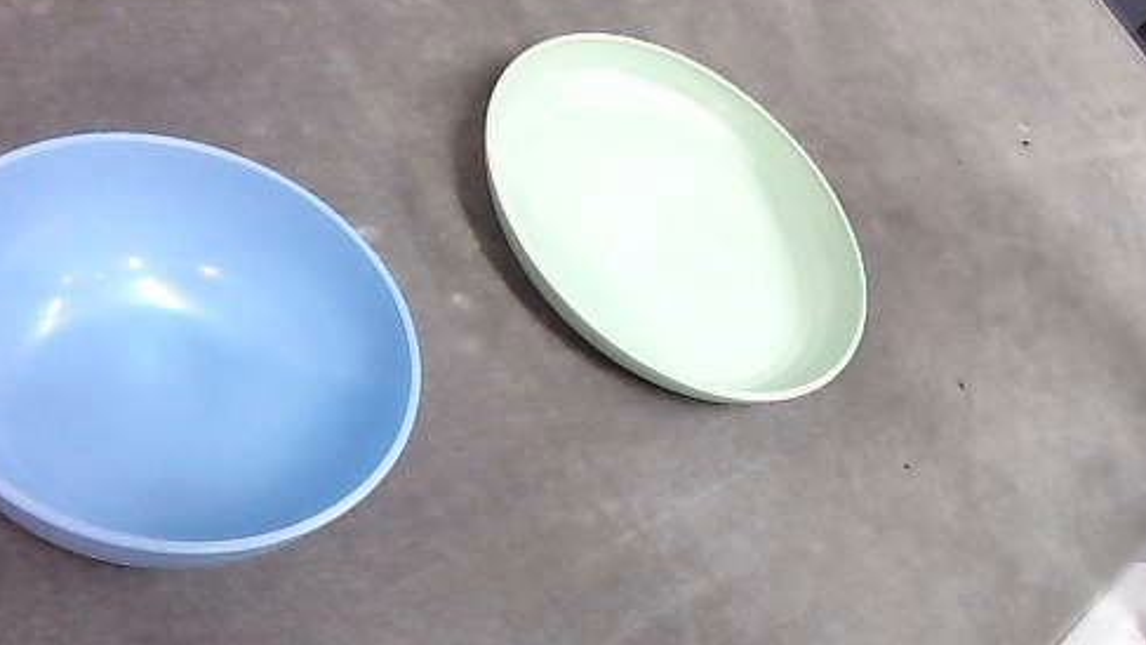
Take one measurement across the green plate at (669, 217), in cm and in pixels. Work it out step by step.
Actual span ~ 19.9 cm
Edge pixels: (512, 61), (830, 379)
Span in the image = sqrt((830 - 512)**2 + (379 - 61)**2) = 450 px
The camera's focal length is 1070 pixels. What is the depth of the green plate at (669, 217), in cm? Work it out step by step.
Depth = focal length * actual span / span in the image = 1070 * 19.9 / 450 = 47.3 cm
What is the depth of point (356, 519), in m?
0.360
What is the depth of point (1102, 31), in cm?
90.9
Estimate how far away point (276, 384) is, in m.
0.352
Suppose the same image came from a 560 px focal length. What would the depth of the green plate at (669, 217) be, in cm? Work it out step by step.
Depth = focal length * actual span / span in the image = 560 * 19.9 / 450 = 24.8 cm
